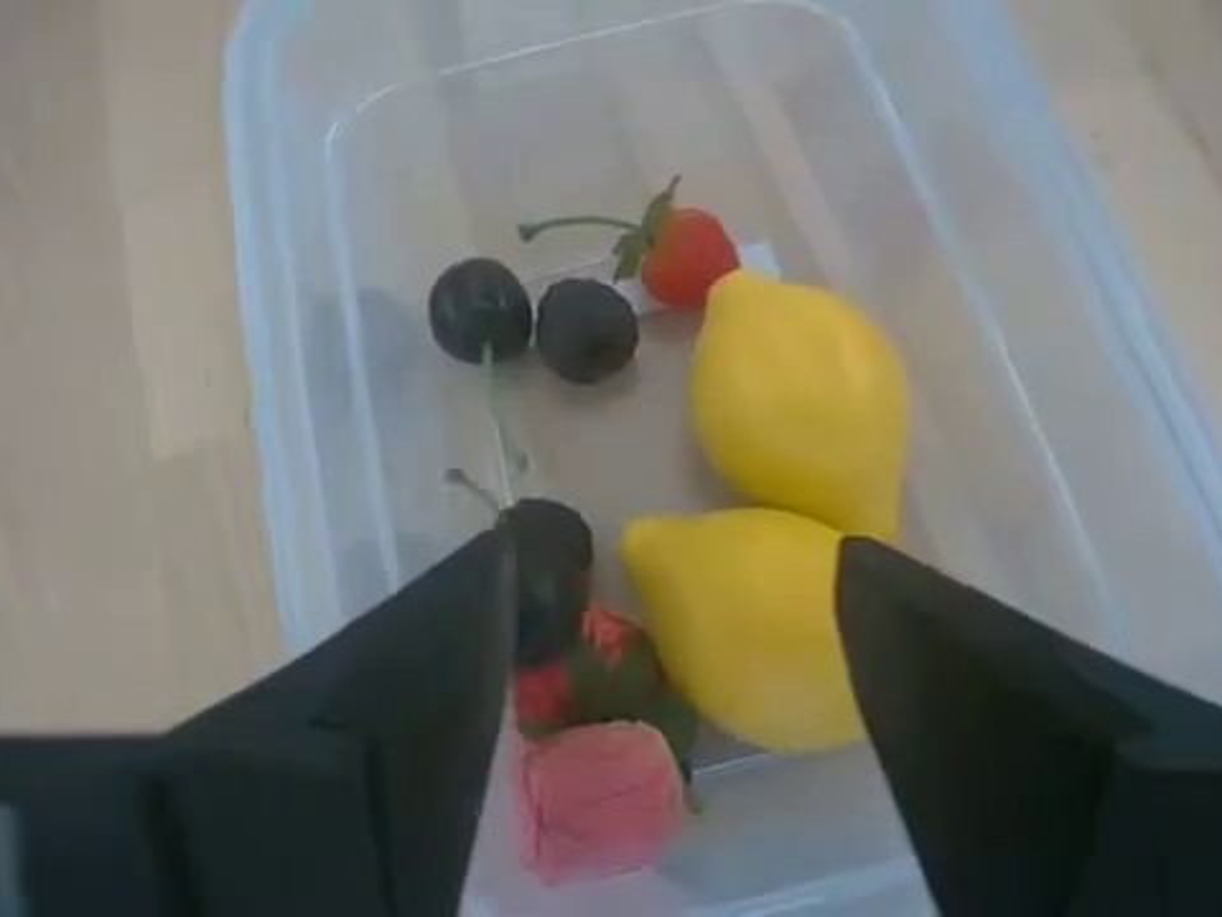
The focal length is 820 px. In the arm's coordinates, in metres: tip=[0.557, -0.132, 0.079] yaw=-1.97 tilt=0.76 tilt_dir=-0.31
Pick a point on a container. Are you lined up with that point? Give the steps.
Container: at (439, 118)
Where the gripper would land if it went straight down: (676, 651)
Offset right in the picture ≈ -0.063 m
Offset up in the picture ≈ 0.157 m
Picture right, in the arm's axes = (cos(yaw), sin(yaw)) = (cos(-1.97), sin(-1.97)) = (-0.389, -0.921)
Picture up, in the arm's axes = (-sin(yaw), cos(yaw)) = (0.921, -0.389)
Move = offset right × picture right + offset up × picture up = -0.063 × (-0.389, -0.921) + 0.157 × (0.921, -0.389) = (0.169, -0.003) m
Goal = tip + move = (0.557, -0.132) + (0.169, -0.003) = (0.726, -0.135) m
Distance to move = √(0.169² + (-0.003)²) = 0.169 m
Lined up (within 0.02 m)? 0.169 ≥ 0.02, so no
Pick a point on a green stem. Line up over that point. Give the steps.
Green stem: at (530, 230)
Where the gripper would land if it went straight down: (676, 651)
Offset right in the picture ≈ -0.035 m
Offset up in the picture ≈ 0.117 m
Picture right, in the arm's axes = (cos(yaw), sin(yaw)) = (cos(-1.97), sin(-1.97)) = (-0.389, -0.921)
Picture up, in the arm's axes = (-sin(yaw), cos(yaw)) = (0.921, -0.389)
Move = offset right × picture right + offset up × picture up = -0.035 × (-0.389, -0.921) + 0.117 × (0.921, -0.389) = (0.121, -0.013) m
Goal = tip + move = (0.557, -0.132) + (0.121, -0.013) = (0.678, -0.145) m
Distance to move = √(0.121² + (-0.013)²) = 0.122 m
Lined up already (within 0.02 m)? 0.122 ≥ 0.02, so no
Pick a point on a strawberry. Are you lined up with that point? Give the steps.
Strawberry: at (678, 250)
Where the gripper would land if it went straight down: (676, 651)
Offset right in the picture ≈ 0.004 m
Offset up in the picture ≈ 0.093 m
Picture right, in the arm's axes = (cos(yaw), sin(yaw)) = (cos(-1.97), sin(-1.97)) = (-0.389, -0.921)
Picture up, in the arm's axes = (-sin(yaw), cos(yaw)) = (0.921, -0.389)
Move = offset right × picture right + offset up × picture up = 0.004 × (-0.389, -0.921) + 0.093 × (0.921, -0.389) = (0.084, -0.040) m
Goal = tip + move = (0.557, -0.132) + (0.084, -0.040) = (0.641, -0.172) m
Distance to move = √(0.084² + (-0.040)²) = 0.093 m
Lined up (within 0.02 m)? 0.093 ≥ 0.02, so no
